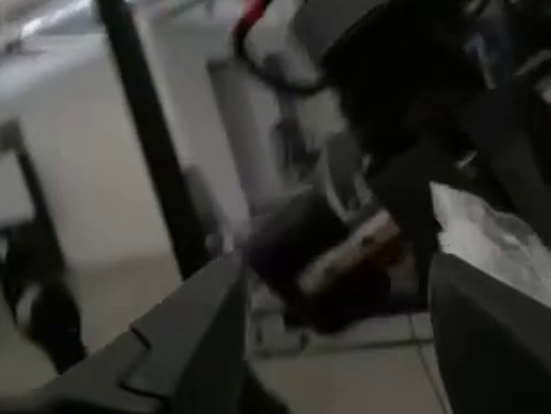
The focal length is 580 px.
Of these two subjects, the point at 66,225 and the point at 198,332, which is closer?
the point at 198,332

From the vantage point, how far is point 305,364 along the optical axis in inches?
108.43

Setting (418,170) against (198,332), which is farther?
(418,170)

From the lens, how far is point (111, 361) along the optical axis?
6.5 centimetres

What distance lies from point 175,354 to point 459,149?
0.175 m

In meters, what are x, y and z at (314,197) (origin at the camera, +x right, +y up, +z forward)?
(0.016, 0.004, 0.237)

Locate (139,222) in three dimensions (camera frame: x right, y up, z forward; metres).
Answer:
(-1.150, -0.124, 4.966)

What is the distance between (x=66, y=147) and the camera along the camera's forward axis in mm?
4892

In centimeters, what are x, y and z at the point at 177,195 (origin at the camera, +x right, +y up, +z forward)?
(-10.9, 1.4, 64.8)

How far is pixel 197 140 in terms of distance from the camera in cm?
488.9

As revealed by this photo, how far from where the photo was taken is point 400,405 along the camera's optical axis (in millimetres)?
2217

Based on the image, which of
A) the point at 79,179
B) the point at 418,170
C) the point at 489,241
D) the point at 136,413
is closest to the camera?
the point at 136,413

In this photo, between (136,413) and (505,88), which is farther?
(505,88)

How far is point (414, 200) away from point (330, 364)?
2585 millimetres

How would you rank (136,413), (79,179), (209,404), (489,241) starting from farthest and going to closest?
(79,179), (489,241), (209,404), (136,413)

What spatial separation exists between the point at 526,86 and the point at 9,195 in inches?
205.99

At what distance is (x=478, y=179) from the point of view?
0.685ft

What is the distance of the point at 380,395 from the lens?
91.32 inches

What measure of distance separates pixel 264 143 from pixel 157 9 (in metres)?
1.398

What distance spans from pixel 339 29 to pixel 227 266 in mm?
149

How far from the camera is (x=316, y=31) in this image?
226 millimetres

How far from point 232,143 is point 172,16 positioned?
3.823 feet

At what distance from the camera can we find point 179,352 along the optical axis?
6.7cm
